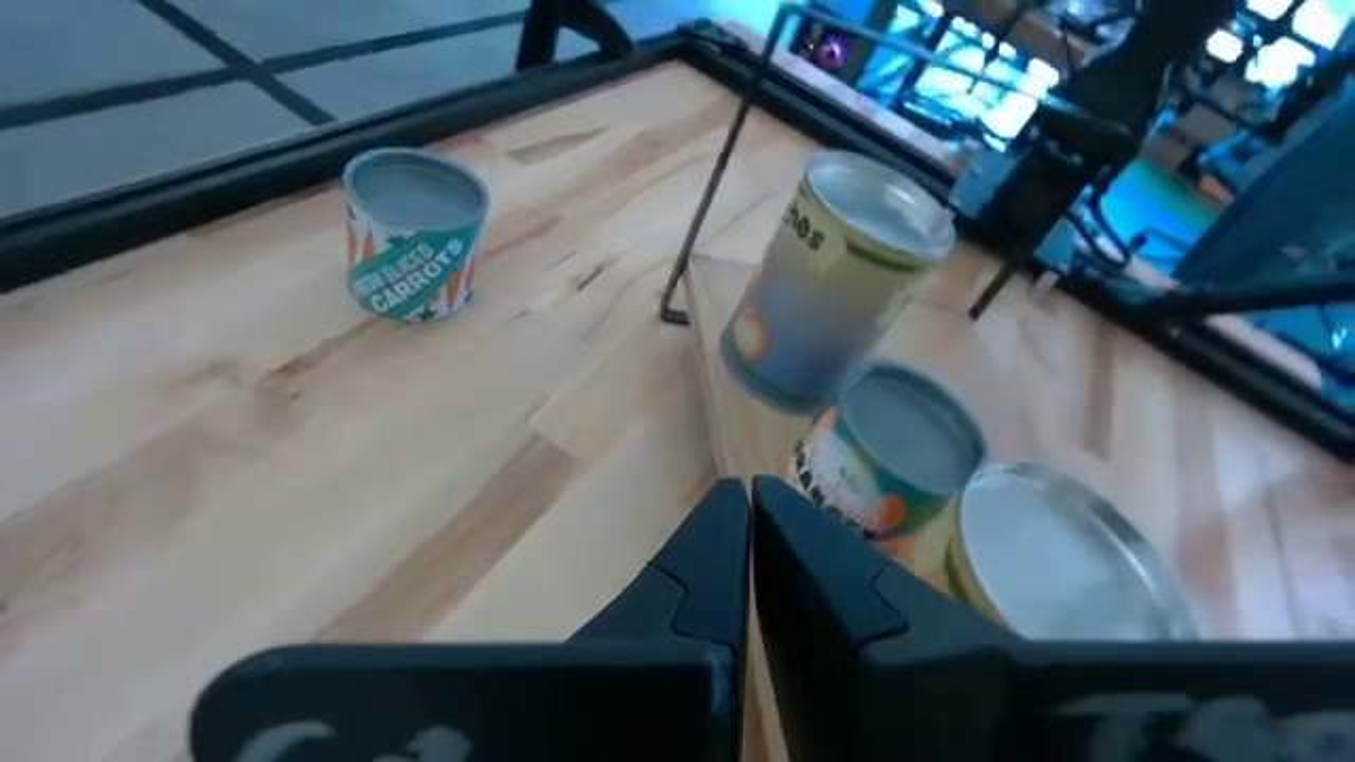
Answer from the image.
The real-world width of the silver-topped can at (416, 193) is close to 5.8 centimeters.
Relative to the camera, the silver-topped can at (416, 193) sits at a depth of 32.8 centimeters.
